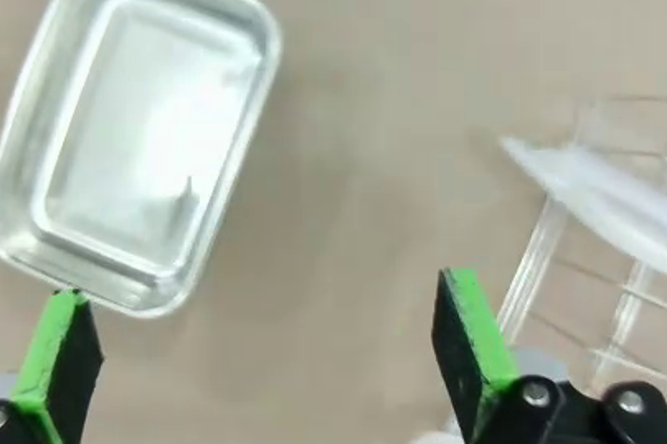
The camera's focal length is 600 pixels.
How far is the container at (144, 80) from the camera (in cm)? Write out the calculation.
Actual size: about 14.8 cm
Edges: (16, 90), (237, 172)
Apparent size = sqrt((237 - 16)^2 + (172 - 90)^2) = 236 px
Depth = focal length * actual size / apparent size = 600 * 14.8 / 236 = 37.6 cm
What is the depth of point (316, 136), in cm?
37.5
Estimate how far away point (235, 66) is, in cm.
37.7
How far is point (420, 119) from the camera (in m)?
0.38
